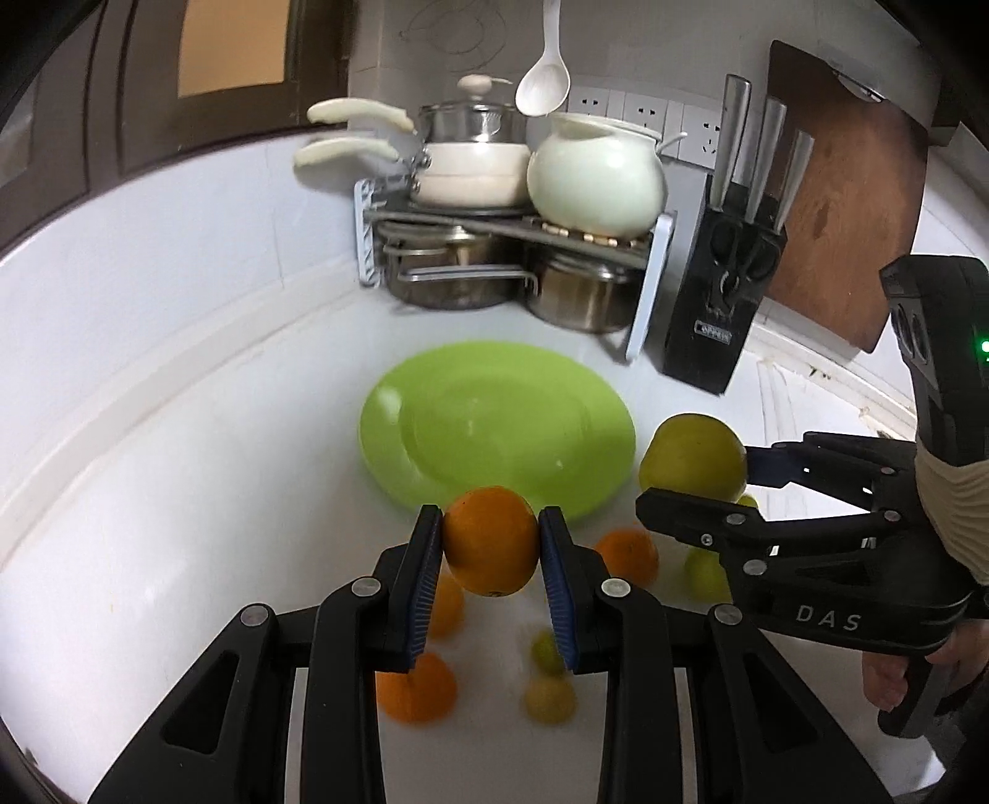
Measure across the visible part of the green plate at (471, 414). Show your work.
Actual size ≈ 21.9 cm
Opposite edges: (360, 418), (634, 436)
Apparent size = √((634 - 360)² + (436 - 418)²) = 275 px
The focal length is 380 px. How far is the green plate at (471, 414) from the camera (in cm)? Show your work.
Distance from the camera = focal length · actual size / apparent size = 380 · 21.9 / 275 = 30.3 cm
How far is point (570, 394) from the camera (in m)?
0.341
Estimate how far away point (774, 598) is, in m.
0.071
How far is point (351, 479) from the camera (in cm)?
26.6
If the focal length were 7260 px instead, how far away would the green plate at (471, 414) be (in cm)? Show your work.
Distance from the camera = focal length · actual size / apparent size = 7260 · 21.9 / 275 = 578.2 cm
